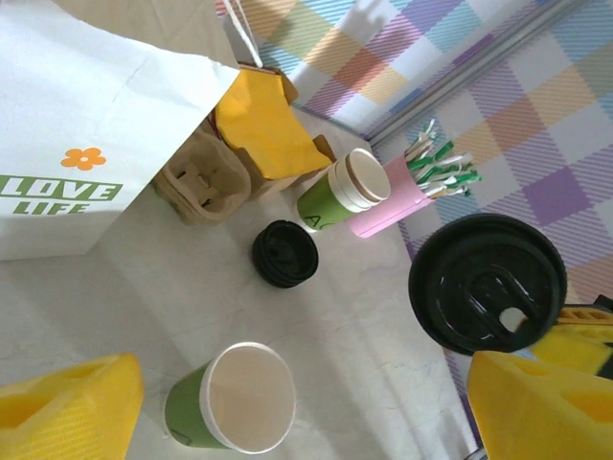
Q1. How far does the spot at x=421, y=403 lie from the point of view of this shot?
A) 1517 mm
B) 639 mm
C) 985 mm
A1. B

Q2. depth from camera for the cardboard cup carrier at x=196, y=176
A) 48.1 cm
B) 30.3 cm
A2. A

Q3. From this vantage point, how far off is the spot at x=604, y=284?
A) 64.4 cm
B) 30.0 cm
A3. A

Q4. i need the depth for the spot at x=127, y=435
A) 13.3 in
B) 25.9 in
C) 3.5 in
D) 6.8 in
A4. C

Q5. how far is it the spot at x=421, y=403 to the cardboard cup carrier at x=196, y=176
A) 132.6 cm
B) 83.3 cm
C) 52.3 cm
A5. C

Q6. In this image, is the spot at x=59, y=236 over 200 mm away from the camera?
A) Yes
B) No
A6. A

